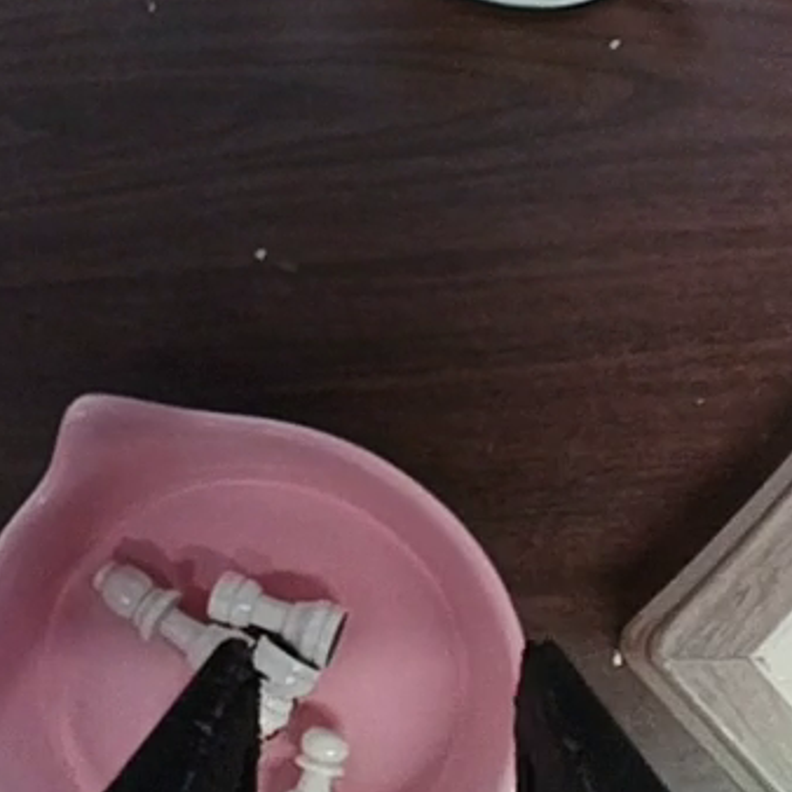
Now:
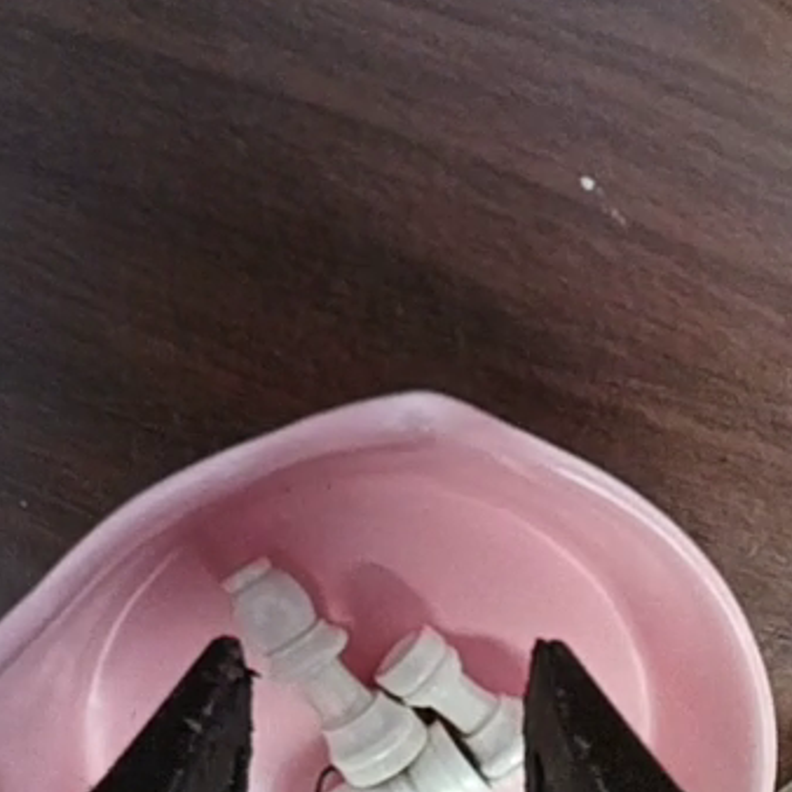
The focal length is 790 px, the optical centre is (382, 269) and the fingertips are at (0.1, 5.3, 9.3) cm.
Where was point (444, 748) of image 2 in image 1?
[269, 650]
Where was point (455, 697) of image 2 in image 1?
[258, 609]
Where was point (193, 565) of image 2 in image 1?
[81, 585]
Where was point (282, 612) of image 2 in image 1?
[131, 589]
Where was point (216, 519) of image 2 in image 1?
[77, 545]
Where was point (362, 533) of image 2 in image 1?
[175, 527]
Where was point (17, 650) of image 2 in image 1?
out of view
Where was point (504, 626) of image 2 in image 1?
[295, 560]
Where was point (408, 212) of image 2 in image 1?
[147, 323]
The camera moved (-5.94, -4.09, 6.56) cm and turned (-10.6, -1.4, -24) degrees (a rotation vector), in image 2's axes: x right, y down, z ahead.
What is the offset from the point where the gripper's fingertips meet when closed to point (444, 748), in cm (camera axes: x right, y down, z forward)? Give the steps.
In image 1: (269, 650)
Lens distortion: too large to triangulate
Estimated depth ≈ 11.2 cm
Right of the camera ≈ 1.0 cm
Down from the camera ≈ 7.8 cm
Offset = (right, down, depth) − fingertips = (1.0, 7.8, 11.2) − (0.1, 5.3, 9.3) = (0.9, 2.5, 1.9) cm
Would closing now pinch that exact spot? no
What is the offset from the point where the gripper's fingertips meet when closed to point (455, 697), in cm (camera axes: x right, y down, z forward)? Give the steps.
In image 1: (258, 609)
Lens distortion: noticeable, but triangulation still works here
Corrected for the turn = (258, 609) rotated by (10.6, 1.4, 24) degrees = (192, 380)
Shift in y = 380 − 697 = -317 px
Pixels from centre = 380 − 269 = 111 px
Depth = (focal length × move down − pixels from centre × move ahead) ÷ shift = (790 × (-4.09) − 111 × 6.56) ÷ (-317) = (-3231.1 − 728.16) ÷ (-317) = -3959.26 ÷ (-317) = 12.5 cm
Right of the camera ≈ 1.3 cm
Down from the camera ≈ 7.5 cm
Offset = (right, down, depth) − fingertips = (1.3, 7.5, 12.5) − (0.1, 5.3, 9.3) = (1.2, 2.2, 3.2) cm
Would closing now pinch that exact spot? no
